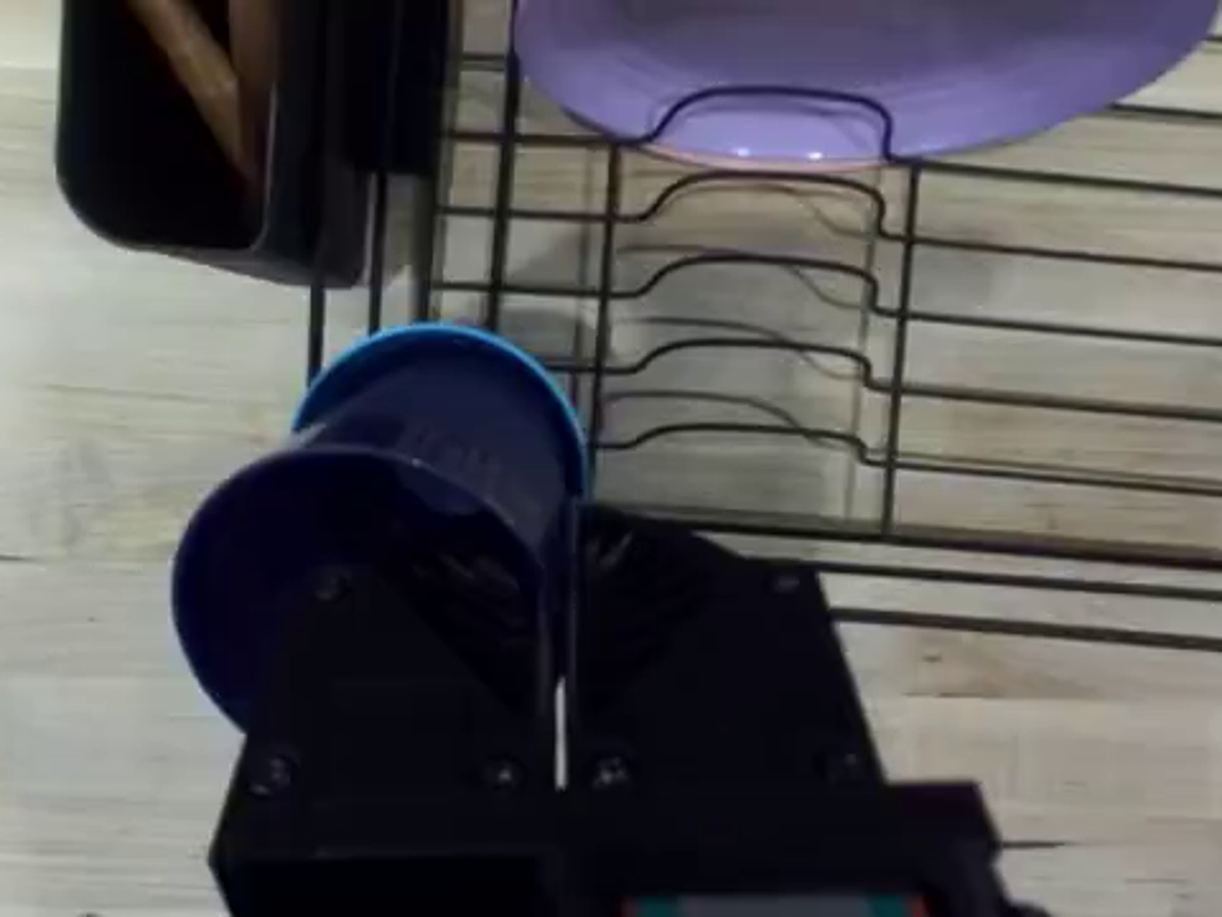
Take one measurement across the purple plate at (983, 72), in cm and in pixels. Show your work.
True size ≈ 17.4 cm
Opposite edges: (535, 84), (1149, 84)
Size in pixels = 1149 - 535 = 614 px
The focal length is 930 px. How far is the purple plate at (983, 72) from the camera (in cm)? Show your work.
Distance = focal length × true size / size in pixels = 930 × 17.4 / 614 = 26.4 cm
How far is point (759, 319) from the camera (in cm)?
35.4
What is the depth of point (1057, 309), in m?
0.35
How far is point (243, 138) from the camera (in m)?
0.26
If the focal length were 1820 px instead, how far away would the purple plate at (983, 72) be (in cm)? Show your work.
Distance = focal length × true size / size in pixels = 1820 × 17.4 / 614 = 51.6 cm
